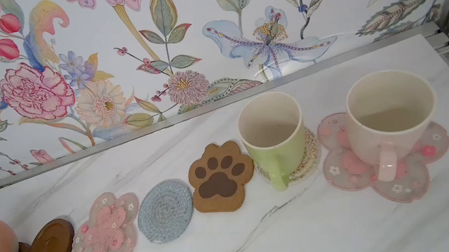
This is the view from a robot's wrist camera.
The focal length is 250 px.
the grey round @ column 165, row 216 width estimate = 4.3 in
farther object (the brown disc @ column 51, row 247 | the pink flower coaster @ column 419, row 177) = The brown disc
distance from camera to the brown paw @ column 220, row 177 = 16.8 in
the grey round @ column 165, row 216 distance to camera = 17.2 in
